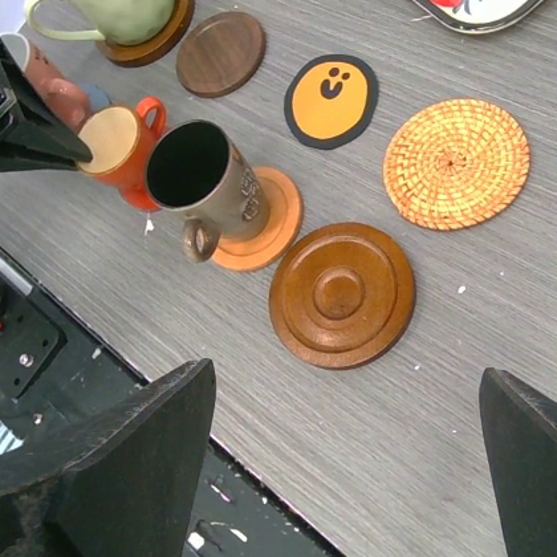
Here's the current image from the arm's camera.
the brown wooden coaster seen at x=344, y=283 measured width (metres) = 0.109
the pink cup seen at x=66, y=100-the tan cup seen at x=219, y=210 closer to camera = tan cup
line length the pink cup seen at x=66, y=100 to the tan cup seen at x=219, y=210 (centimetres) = 21.2
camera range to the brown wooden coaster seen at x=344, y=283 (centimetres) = 41.8
